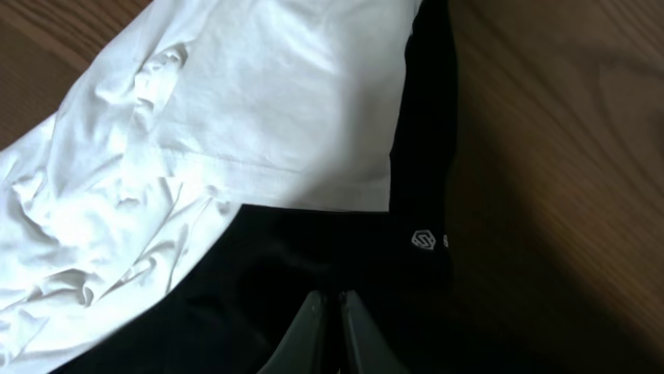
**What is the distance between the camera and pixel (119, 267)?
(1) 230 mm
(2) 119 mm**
1

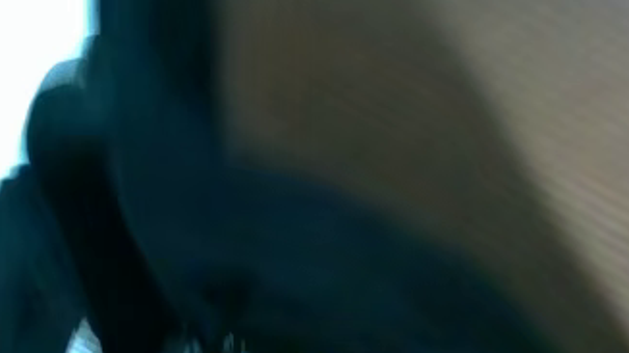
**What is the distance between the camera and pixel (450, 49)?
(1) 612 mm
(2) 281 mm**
2

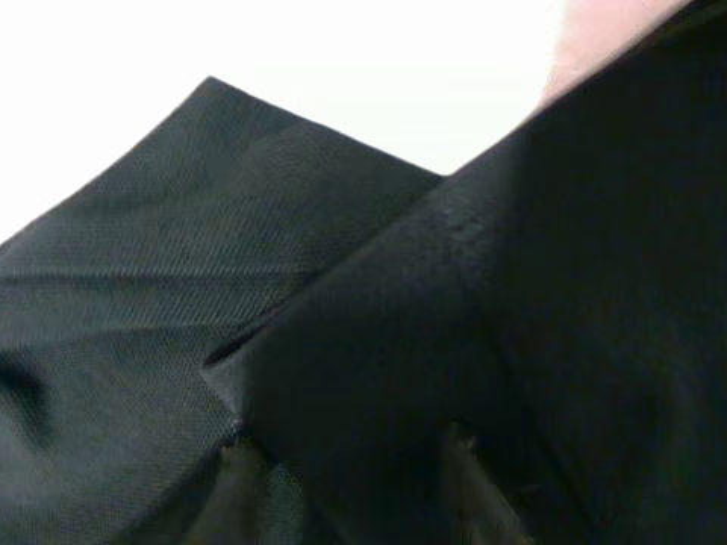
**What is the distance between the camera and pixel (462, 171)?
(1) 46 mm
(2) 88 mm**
2

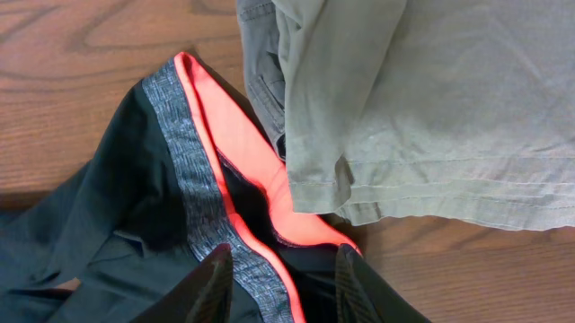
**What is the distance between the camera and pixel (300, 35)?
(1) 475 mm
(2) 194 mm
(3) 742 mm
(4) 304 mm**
2

